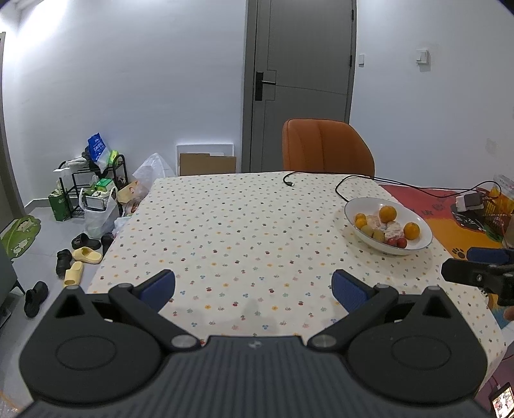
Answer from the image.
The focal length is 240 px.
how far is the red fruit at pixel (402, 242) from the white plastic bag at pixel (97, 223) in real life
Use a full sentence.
The Euclidean distance from the white plastic bag at pixel (97, 223) to the red fruit at pixel (402, 242) measures 184.1 cm.

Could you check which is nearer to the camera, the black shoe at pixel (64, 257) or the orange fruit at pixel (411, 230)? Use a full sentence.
Between the black shoe at pixel (64, 257) and the orange fruit at pixel (411, 230), the lens is nearest to the orange fruit.

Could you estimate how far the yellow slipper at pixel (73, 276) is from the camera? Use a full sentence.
The z-distance from the camera to the yellow slipper at pixel (73, 276) is 116.8 cm.

